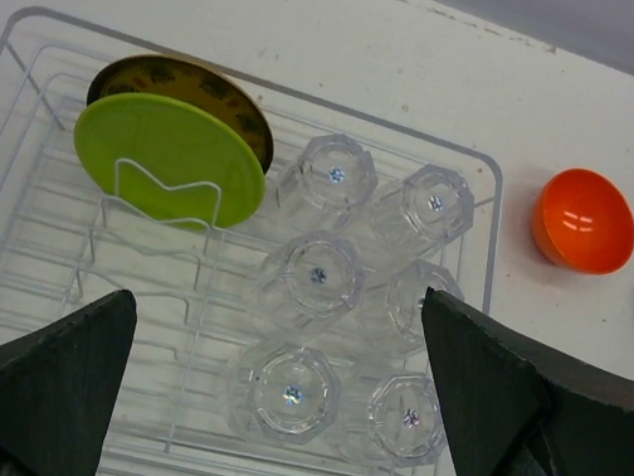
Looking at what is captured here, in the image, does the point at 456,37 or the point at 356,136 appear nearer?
the point at 356,136

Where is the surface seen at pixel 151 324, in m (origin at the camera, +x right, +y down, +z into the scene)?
(-0.143, 0.074, 0.417)

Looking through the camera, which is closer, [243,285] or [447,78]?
[243,285]

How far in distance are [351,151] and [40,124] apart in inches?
11.29

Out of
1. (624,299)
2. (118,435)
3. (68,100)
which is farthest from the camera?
(624,299)

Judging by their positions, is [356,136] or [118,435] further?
[356,136]

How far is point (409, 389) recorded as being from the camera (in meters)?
0.350

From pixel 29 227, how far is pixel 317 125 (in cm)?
28.8

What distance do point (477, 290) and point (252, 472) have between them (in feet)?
0.934

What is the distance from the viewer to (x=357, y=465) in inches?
17.01

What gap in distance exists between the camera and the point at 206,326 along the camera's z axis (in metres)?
0.430

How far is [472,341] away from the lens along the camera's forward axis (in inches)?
4.41

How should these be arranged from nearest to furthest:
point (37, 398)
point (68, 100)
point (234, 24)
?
point (37, 398)
point (68, 100)
point (234, 24)

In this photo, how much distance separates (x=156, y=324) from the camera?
0.419 metres

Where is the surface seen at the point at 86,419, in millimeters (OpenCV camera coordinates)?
(-52, 41, 108)

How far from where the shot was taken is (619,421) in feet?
0.209

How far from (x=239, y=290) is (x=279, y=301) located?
0.324 ft

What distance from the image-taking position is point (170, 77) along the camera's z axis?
361 mm

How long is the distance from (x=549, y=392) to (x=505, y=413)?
0.62 inches

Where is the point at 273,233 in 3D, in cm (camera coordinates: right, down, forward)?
(-4.2, -0.4, 46.9)

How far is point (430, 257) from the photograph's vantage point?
1.662 feet

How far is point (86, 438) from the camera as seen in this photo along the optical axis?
108 millimetres

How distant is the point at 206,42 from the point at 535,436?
50.6cm
